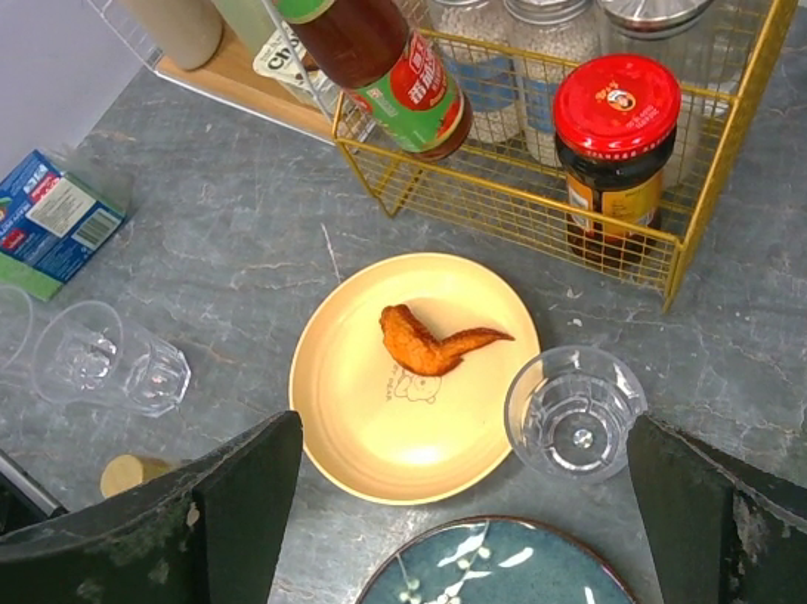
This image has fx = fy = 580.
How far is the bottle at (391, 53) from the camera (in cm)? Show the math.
True size ≈ 4.9 cm
Opposite edges: (346, 93), (416, 32)
Size in pixels = √((416 - 346)² + (93 - 32)²) = 93 px
Distance from the camera = focal length × true size / size in pixels = 580 × 4.9 / 93 = 30.6 cm
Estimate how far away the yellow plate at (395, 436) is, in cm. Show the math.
True size ≈ 19.8 cm
Opposite edges: (373, 499), (445, 254)
Size in pixels = √((445 - 373)² + (499 - 254)²) = 255 px
Distance from the camera = focal length × true size / size in pixels = 580 × 19.8 / 255 = 45.0 cm
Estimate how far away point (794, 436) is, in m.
0.391
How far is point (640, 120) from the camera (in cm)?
29.2
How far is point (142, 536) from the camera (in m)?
0.078
